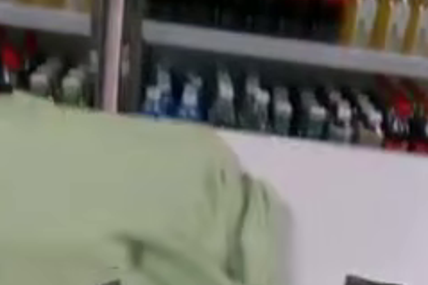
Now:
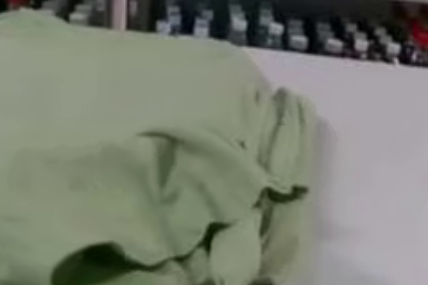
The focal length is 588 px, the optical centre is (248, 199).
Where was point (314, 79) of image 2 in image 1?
[282, 163]
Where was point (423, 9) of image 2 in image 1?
[404, 80]
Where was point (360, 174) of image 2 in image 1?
[324, 265]
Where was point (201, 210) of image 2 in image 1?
out of view
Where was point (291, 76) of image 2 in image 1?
[265, 160]
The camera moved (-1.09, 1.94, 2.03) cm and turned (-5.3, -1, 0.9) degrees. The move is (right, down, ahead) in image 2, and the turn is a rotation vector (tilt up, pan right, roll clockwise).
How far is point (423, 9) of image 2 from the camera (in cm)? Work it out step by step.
Match in image 1: (404, 80)
Lens distortion: small
Without the rotation = (404, 80) rotated by (5.3, 1, -0.9) degrees = (417, 19)
Shift in y = 19 - 9 = 10 px
Pixels from centre = 19 - 199 = -180 px
Depth = (focal length × move down - pixels from centre × move ahead) / shift = (588 × 1.94 - (-180) × 2.03) / 10 = (1140.72 - (-365.4)) / 10 = 1506.12 / 10 = 150.6 cm
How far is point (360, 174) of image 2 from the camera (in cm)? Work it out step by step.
Match in image 1: (324, 265)
Lens distortion: small
Without the rotation = (324, 265) rotated by (5.3, 1, -0.9) degrees = (335, 209)
Shift in y = 209 - 174 = 35 px
Pixels from centre = 209 - 199 = 10 px
Depth = (focal length × move down - pixels from centre × move ahead) / shift = (588 × 1.94 - 10 × 2.03) / 35 = (1140.72 - 20.3) / 35 = 1120.42 / 35 = 32.0 cm
